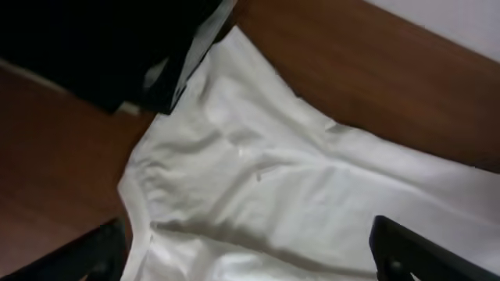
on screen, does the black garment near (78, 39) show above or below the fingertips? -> above
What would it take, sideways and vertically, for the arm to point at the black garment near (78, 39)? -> 6.6 inches to the left, then 2.1 inches up
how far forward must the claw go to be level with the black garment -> 7.6 inches
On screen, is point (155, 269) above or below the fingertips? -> below
